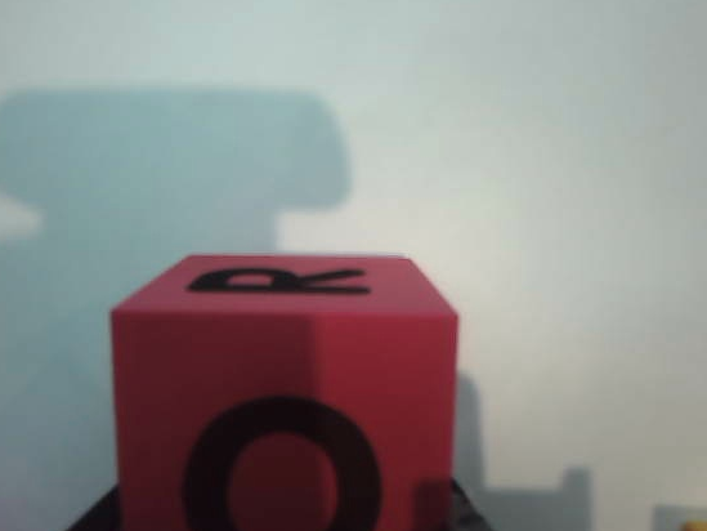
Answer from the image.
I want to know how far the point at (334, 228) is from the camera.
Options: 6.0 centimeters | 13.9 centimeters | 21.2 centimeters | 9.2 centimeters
13.9 centimeters
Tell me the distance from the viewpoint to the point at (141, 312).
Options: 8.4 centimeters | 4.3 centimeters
8.4 centimeters
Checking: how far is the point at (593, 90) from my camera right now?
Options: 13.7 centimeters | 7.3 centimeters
13.7 centimeters
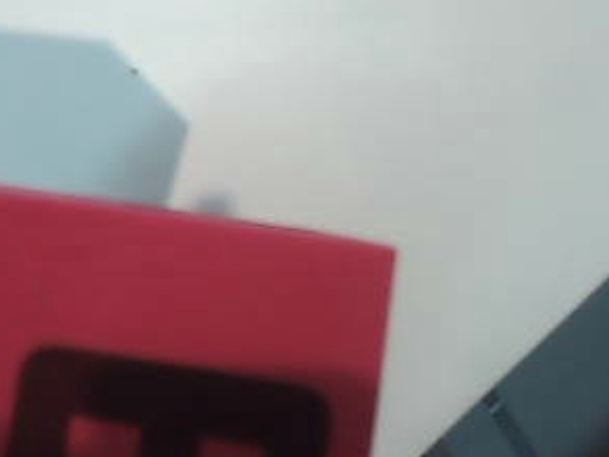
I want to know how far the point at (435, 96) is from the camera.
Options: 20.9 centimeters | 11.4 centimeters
20.9 centimeters
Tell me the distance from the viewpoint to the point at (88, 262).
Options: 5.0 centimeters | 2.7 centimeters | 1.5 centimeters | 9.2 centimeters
9.2 centimeters
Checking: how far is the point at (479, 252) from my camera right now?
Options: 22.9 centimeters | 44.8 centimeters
22.9 centimeters
